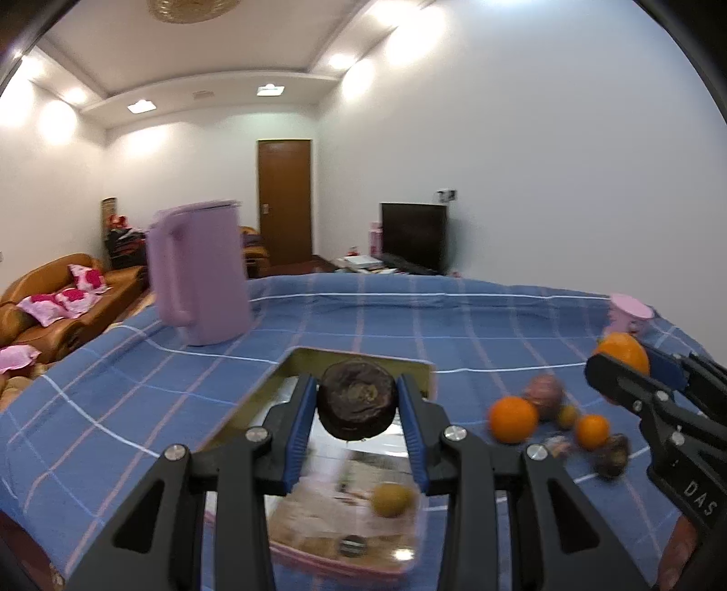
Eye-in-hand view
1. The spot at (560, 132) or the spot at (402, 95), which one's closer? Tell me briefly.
Closer: the spot at (560, 132)
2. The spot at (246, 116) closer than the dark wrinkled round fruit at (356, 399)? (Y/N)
N.
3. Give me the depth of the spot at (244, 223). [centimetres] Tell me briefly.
Around 387 centimetres.
